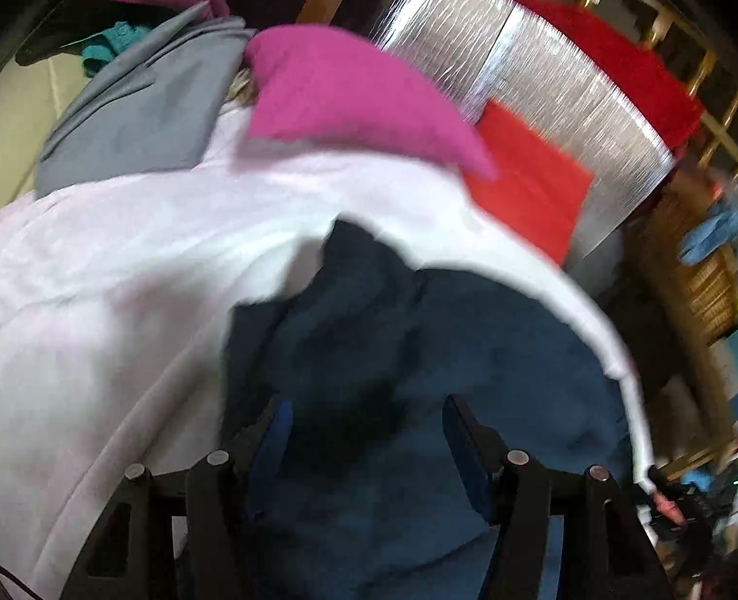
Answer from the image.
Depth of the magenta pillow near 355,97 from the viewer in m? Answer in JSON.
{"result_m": 0.312}
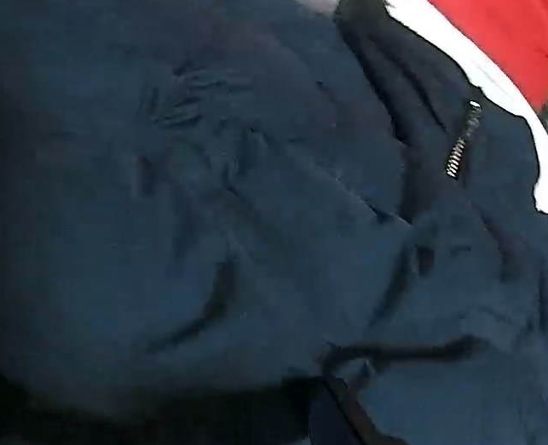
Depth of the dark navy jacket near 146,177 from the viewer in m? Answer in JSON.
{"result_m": 0.140}
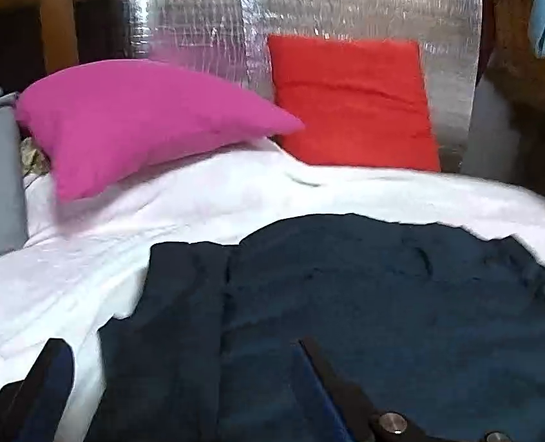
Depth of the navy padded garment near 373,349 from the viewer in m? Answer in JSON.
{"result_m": 0.274}
